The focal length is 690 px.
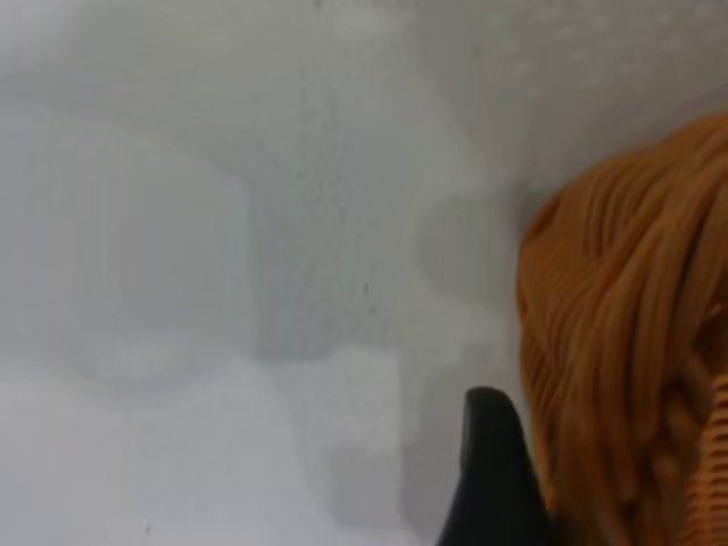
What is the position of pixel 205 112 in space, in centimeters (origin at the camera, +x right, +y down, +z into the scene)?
(-3.8, -3.8, 15.8)

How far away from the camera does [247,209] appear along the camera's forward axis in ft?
0.553

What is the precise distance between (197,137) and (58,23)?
0.035 meters

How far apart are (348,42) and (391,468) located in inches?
4.76

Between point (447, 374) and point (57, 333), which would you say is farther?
point (447, 374)

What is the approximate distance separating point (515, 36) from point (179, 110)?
8.0cm

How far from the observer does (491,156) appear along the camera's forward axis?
177mm

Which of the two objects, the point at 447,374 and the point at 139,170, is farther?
the point at 447,374

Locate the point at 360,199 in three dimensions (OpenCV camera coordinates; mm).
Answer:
(-3, -20, 174)

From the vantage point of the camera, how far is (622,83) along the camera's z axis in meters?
0.176

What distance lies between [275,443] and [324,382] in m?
0.023

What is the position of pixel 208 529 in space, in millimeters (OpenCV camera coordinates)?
(-47, 71, 201)

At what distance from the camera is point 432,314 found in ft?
0.627

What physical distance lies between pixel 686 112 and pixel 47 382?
17.6cm

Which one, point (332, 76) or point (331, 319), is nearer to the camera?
point (332, 76)

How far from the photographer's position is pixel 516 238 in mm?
188

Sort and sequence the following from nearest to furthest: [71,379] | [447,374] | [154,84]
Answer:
1. [154,84]
2. [71,379]
3. [447,374]

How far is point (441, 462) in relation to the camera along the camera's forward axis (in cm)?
21.1

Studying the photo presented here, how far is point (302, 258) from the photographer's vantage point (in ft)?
0.579

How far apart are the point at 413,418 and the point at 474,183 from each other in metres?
0.071

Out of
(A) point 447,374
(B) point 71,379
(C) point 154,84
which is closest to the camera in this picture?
(C) point 154,84

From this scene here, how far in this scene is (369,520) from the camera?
0.213 meters

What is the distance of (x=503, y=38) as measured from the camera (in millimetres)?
166
